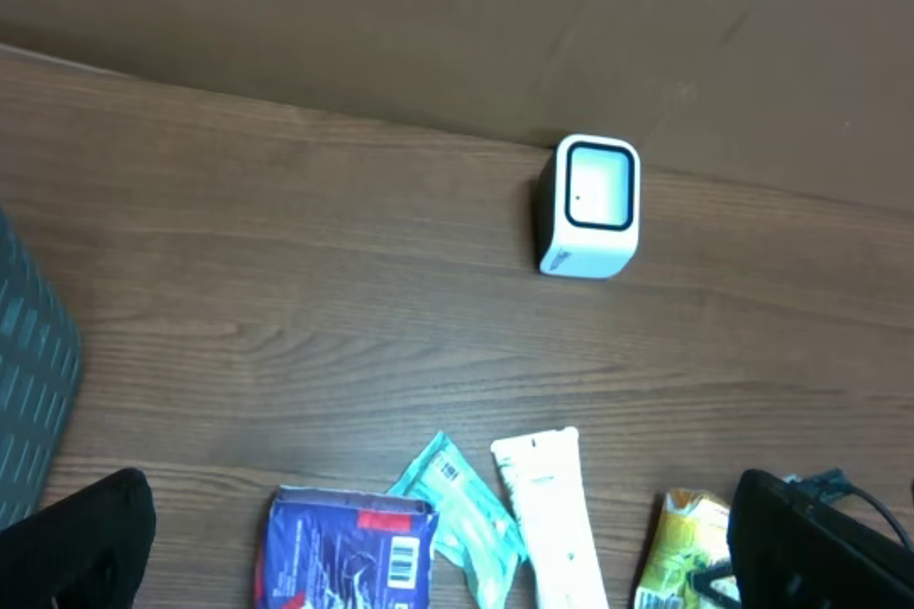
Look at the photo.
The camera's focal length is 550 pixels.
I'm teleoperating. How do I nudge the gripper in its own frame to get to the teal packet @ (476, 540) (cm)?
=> right: 3.5 cm, down: 28.5 cm, forward: 23.7 cm
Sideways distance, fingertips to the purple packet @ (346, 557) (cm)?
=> left: 5.9 cm
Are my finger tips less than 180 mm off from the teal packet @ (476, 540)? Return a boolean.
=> false
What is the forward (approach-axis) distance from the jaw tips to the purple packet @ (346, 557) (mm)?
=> 192 mm
